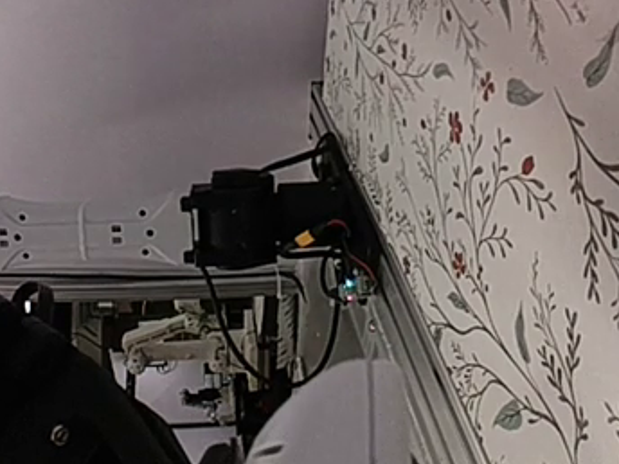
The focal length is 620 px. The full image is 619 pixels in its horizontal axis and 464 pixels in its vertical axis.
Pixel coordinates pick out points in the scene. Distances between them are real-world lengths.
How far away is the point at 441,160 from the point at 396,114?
0.090 metres

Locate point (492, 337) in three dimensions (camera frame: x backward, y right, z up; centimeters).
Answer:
(-30.3, 9.3, -5.5)

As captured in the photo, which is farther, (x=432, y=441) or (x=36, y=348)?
(x=432, y=441)

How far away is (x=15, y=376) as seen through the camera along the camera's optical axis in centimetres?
16.7

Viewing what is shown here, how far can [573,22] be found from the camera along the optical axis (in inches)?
8.30

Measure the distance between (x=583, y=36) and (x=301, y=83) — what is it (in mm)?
552

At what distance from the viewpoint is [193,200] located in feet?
1.707

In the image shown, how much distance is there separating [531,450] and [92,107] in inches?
24.82

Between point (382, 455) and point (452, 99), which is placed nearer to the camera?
point (382, 455)

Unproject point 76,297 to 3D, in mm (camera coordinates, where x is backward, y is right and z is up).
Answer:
(-844, -334, -100)

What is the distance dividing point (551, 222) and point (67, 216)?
404mm

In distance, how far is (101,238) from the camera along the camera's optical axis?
510 millimetres

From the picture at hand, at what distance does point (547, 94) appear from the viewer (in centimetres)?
23.7

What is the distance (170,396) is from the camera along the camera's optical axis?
3.970 meters

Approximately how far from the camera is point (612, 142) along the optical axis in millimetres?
198

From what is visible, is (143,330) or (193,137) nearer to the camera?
(193,137)

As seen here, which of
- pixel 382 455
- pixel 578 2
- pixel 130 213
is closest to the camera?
pixel 382 455

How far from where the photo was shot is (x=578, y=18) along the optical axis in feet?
0.677

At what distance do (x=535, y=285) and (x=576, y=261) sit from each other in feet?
0.118

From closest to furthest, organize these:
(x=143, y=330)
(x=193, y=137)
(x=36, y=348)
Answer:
(x=36, y=348) → (x=193, y=137) → (x=143, y=330)

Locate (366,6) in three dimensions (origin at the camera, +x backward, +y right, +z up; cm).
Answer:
(-49.0, 4.8, 18.8)

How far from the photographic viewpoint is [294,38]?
2.295 ft

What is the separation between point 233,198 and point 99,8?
0.305 metres
